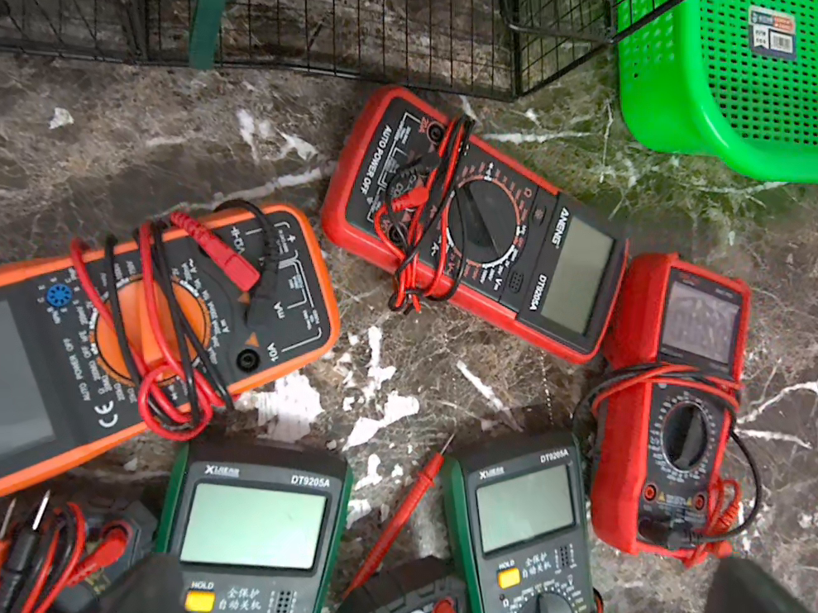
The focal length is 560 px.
Which of the green-edged multimeter at pixel 255,503 or the orange multimeter at pixel 2,375 could be slid left, as the camera sees it, without getting any closer to the other? the orange multimeter
If some code reports x(the green-edged multimeter at pixel 255,503) > x(the red multimeter at pixel 426,189) for this photo, which way across the image, right or left, does its x-axis run? left
In pixel coordinates with the origin at the top-left and y increasing downward, which has the larger y value: the orange multimeter at pixel 2,375 or the red multimeter at pixel 426,189? the orange multimeter
Approaching the orange multimeter at pixel 2,375 to sweep it over to the red multimeter at pixel 426,189: come at it from the left or right, in camera terms? left
